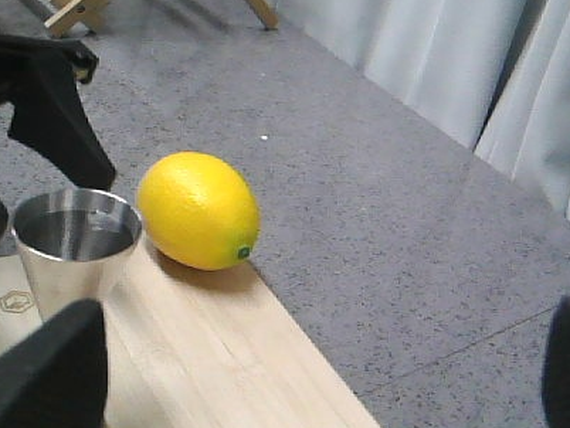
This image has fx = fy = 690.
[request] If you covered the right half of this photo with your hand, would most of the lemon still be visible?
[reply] Yes
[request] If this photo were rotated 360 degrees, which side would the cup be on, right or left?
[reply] Left
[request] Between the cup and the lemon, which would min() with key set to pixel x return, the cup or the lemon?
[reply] The cup
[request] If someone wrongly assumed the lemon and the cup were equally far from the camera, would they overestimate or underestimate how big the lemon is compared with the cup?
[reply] Underestimate
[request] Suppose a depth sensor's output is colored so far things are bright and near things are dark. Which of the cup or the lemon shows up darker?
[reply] The cup
